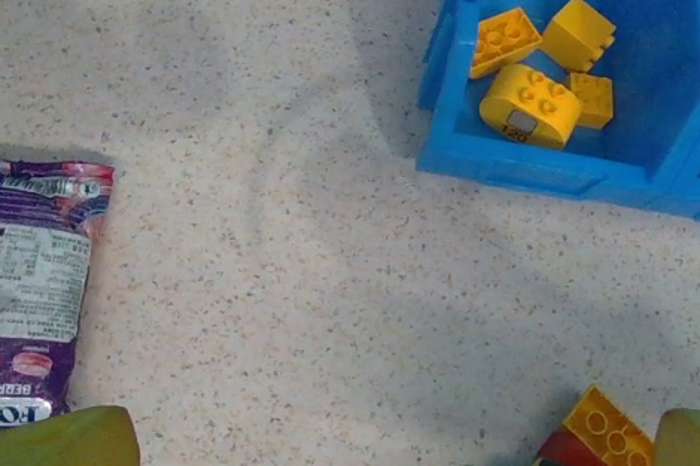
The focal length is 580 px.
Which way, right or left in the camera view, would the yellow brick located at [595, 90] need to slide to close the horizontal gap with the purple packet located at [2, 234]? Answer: left
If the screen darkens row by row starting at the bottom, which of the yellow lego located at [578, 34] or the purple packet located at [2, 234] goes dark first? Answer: the purple packet
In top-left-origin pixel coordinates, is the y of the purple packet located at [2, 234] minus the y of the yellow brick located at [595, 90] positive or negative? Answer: positive
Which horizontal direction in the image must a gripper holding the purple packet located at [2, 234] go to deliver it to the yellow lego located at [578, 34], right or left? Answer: right
